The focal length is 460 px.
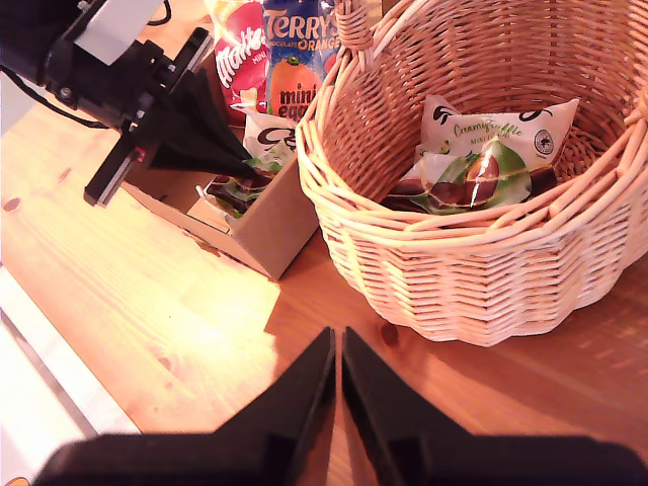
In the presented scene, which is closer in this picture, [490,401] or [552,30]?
[490,401]

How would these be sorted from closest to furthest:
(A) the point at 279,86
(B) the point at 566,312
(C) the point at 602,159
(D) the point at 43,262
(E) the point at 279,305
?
(C) the point at 602,159 → (B) the point at 566,312 → (E) the point at 279,305 → (A) the point at 279,86 → (D) the point at 43,262

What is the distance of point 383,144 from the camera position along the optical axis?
31.3 centimetres

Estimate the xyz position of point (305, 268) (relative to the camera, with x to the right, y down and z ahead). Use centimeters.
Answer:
(-2.0, 1.8, 35.4)

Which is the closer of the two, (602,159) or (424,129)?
(602,159)

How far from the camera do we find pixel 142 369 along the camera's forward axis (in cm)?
36.2

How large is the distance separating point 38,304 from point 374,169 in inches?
14.50

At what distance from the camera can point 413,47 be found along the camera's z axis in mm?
293

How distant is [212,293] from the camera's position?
0.377 metres

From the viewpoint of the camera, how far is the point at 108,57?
263mm

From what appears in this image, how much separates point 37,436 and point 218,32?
1.225 feet

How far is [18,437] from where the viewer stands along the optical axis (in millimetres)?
364

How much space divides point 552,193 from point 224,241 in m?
0.230

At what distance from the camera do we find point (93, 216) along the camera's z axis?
0.506 m

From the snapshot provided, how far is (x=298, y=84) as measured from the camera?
0.396 metres

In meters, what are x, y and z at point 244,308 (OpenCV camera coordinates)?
(-0.067, 0.049, 0.356)

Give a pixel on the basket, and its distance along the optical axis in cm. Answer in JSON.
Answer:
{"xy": [477, 273], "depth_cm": 18.5}

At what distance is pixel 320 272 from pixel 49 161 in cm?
48.3
